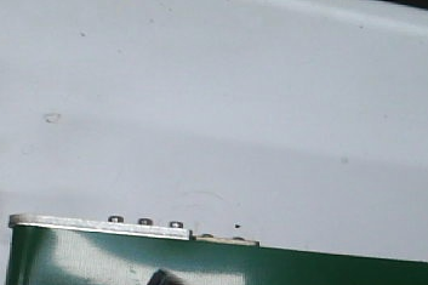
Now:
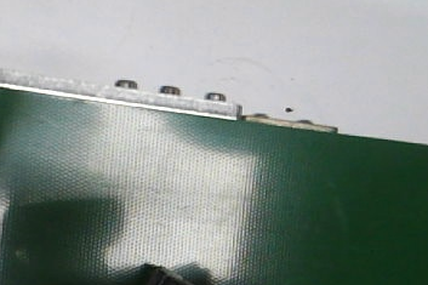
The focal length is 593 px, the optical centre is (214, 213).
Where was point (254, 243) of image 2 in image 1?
out of view
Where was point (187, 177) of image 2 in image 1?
hidden
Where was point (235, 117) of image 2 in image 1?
[188, 238]
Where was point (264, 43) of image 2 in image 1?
[218, 180]
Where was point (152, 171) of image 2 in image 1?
[133, 277]
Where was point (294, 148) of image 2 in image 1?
[229, 259]
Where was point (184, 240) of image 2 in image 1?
out of view
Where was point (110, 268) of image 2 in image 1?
out of view
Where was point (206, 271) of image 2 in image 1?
out of view
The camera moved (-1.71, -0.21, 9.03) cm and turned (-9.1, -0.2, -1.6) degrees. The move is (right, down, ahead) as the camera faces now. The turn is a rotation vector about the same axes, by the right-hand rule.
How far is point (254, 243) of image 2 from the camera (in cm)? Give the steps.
Match in image 1: out of view, so can't triangulate
Depth: about 18.2 cm
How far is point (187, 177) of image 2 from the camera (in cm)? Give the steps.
Match in image 1: hidden, so can't triangulate
Depth: about 17.8 cm
